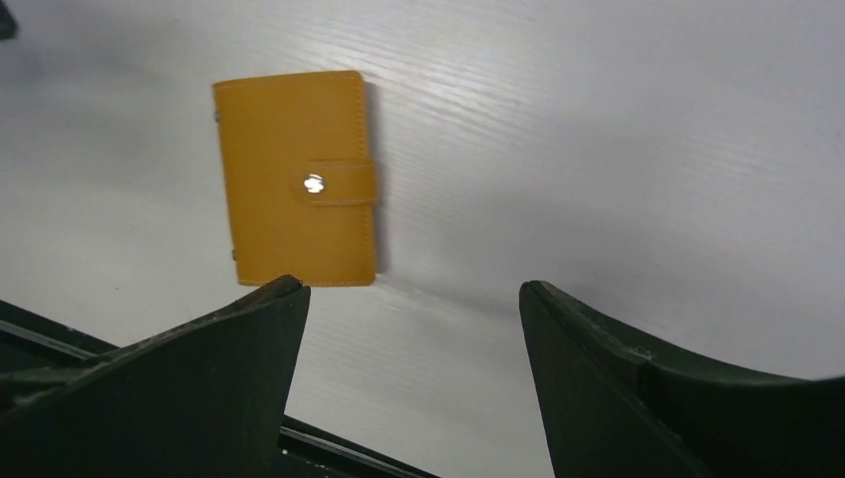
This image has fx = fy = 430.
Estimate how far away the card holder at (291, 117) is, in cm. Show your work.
True span ≈ 10.3 cm
Edges: (287, 75), (312, 285)
Apparent span = √((312 − 287)² + (285 − 75)²) = 211 px
Distance = focal length × true span ÷ apparent span = 430 × 10.3 ÷ 211 = 21.0 cm
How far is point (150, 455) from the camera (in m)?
0.064
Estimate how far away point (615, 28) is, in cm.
19.5
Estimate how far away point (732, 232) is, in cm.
20.2
